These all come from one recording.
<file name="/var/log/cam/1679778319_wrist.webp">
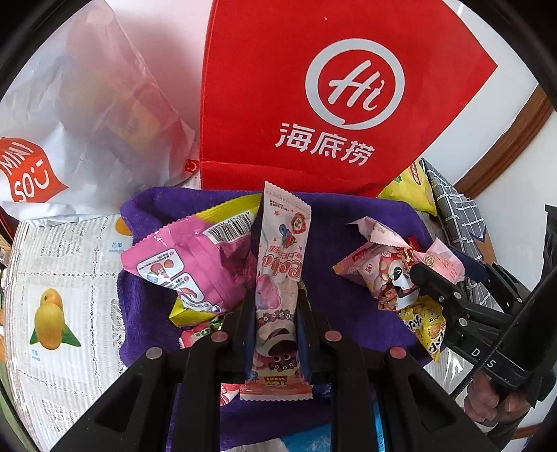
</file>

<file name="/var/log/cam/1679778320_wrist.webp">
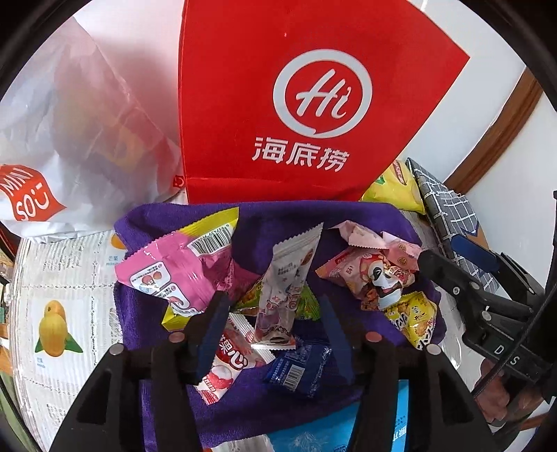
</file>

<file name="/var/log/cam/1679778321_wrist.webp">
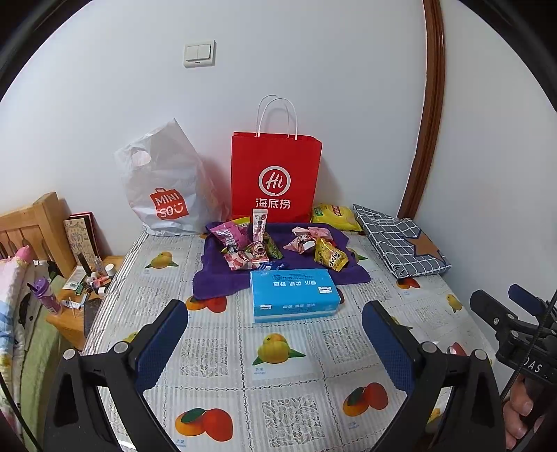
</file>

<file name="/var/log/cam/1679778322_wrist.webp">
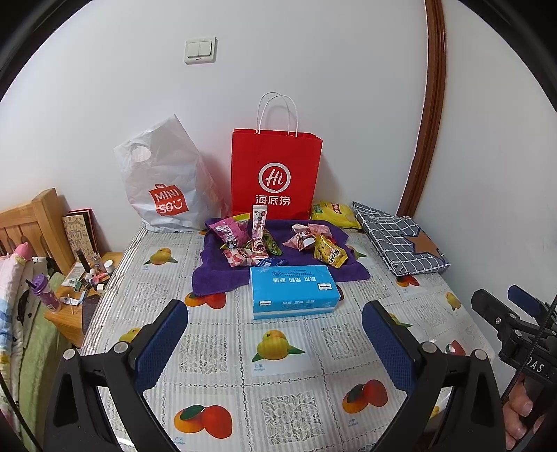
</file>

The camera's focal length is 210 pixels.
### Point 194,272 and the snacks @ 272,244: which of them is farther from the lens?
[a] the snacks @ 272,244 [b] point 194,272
a

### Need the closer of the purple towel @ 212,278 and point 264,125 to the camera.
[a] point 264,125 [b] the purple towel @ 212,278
b

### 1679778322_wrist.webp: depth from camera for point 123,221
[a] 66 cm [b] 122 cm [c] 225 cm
a

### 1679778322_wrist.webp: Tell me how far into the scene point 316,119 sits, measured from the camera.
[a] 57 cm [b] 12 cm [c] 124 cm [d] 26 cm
a

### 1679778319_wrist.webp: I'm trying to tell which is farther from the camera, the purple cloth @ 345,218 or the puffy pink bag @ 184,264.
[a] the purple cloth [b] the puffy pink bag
a

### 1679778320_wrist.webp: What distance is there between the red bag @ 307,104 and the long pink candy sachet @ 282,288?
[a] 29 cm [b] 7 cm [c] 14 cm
c

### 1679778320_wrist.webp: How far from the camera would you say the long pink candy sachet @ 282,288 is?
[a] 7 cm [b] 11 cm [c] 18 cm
b

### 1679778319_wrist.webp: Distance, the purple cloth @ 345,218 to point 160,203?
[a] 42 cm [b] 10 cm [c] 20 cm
c

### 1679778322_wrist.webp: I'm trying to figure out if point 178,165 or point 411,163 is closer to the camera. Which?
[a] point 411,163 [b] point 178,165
b

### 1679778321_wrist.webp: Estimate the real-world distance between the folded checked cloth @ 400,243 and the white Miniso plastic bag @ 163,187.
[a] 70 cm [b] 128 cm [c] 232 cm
a

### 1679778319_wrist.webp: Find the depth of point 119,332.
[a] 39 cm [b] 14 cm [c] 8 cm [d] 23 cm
b

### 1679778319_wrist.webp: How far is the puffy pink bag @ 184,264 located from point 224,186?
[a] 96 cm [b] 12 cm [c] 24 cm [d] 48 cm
b

